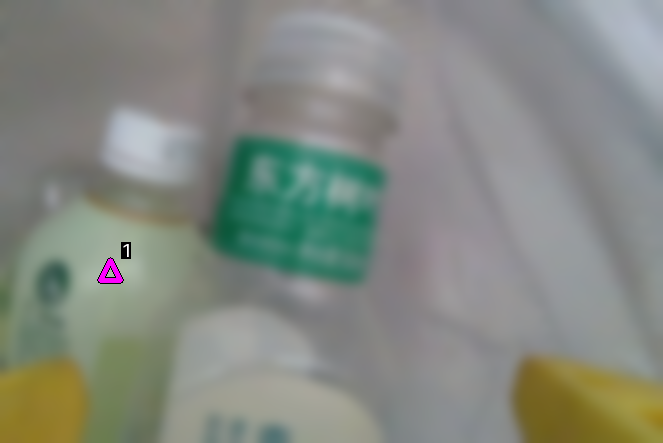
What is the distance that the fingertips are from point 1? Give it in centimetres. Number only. 6.9
